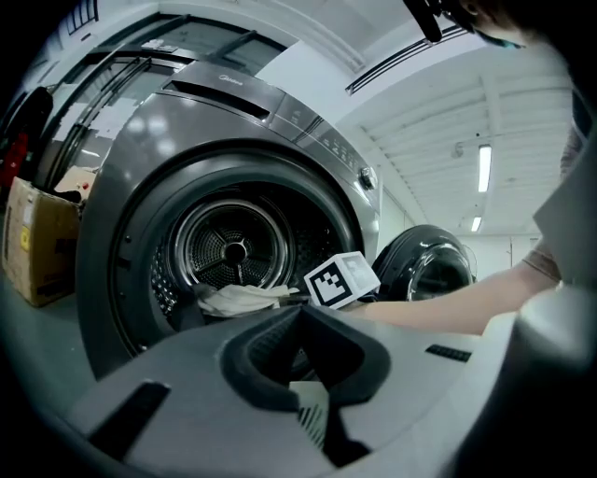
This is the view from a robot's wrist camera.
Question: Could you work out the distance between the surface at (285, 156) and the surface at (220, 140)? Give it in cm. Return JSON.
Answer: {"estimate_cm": 10.2}

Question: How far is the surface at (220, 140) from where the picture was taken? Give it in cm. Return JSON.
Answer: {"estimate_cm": 15.0}

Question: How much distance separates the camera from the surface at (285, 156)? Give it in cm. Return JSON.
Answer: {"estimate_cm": 21.1}

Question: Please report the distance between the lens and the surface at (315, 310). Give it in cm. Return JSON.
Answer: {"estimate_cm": 9.6}

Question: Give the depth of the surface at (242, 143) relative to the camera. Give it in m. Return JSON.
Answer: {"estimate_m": 0.168}

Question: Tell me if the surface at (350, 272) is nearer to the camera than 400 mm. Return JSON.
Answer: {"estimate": true}

